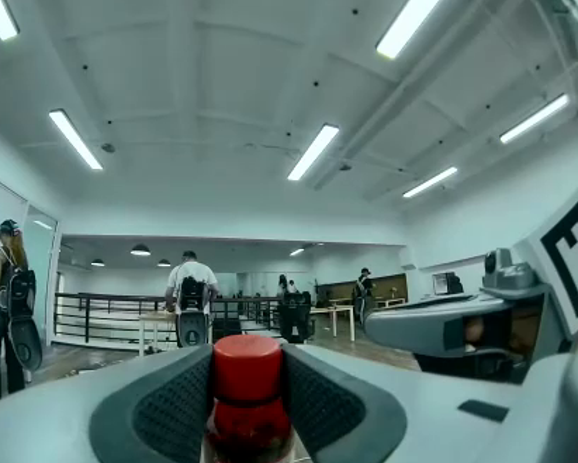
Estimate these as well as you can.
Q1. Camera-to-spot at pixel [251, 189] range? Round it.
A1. ~423 cm.

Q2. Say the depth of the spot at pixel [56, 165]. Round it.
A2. ~222 cm.

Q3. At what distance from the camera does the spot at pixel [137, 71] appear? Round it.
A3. ~187 cm.

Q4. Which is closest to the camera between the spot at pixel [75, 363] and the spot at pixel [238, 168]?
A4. The spot at pixel [75, 363].

